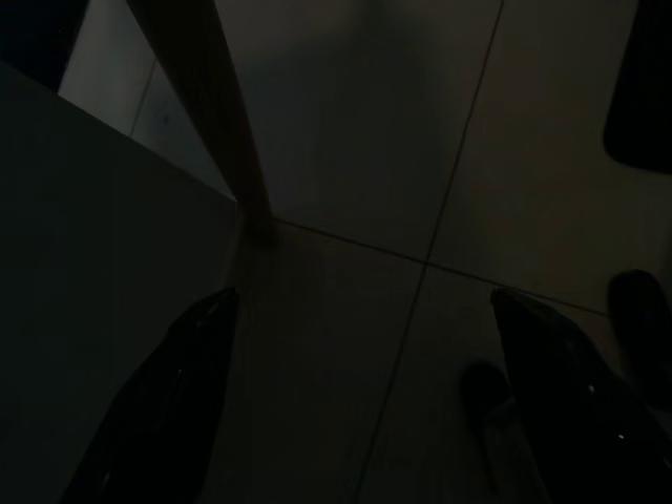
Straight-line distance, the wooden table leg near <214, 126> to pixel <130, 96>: 56.9 centimeters.
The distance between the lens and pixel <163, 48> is 28.0 centimeters.
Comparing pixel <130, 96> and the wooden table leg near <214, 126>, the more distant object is pixel <130, 96>.
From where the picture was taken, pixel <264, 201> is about 57.1 centimeters away.
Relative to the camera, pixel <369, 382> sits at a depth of 69.2 centimeters.
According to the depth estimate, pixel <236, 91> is 35.9 centimeters from the camera.
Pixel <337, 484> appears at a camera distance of 68.2 centimeters.
